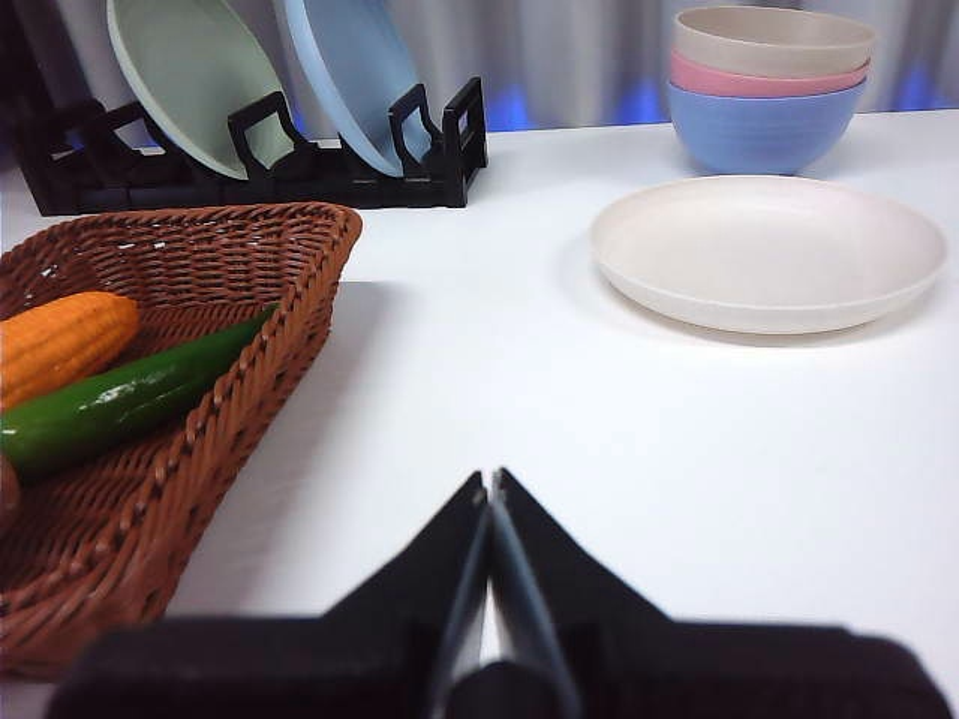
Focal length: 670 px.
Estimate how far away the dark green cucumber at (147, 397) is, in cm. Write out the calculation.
True size: about 3.1 cm
Opposite edges: (133, 361), (158, 425)
Apparent size = sqrt((158 - 133)^2 + (425 - 361)^2) = 69 px
Distance = focal length * true size / apparent size = 670 * 3.1 / 69 = 30.1 cm
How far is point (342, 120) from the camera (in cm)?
51.1
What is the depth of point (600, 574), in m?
0.09
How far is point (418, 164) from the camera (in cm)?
57.0
